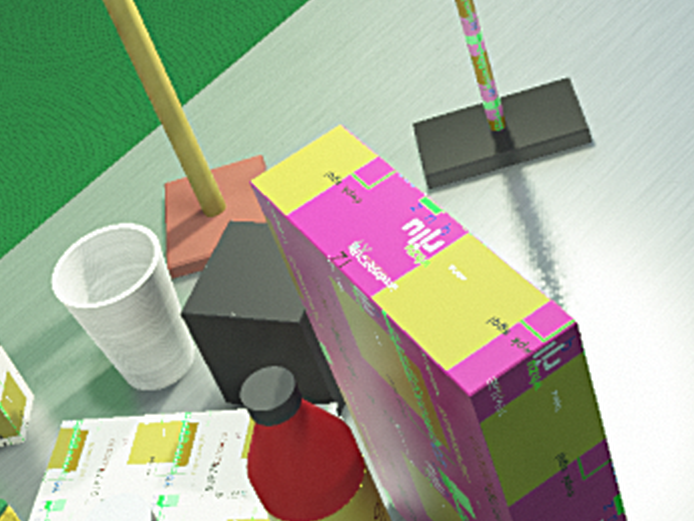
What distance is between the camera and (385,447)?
2.764 feet

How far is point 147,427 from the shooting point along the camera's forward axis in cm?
102.2

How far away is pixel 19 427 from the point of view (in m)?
1.062

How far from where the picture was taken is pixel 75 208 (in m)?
1.248

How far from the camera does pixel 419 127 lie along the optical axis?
117.1cm

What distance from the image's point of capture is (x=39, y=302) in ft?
3.850

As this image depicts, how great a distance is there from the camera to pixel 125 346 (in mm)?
1025

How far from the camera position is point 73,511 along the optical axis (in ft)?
3.234

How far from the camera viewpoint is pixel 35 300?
117.7cm
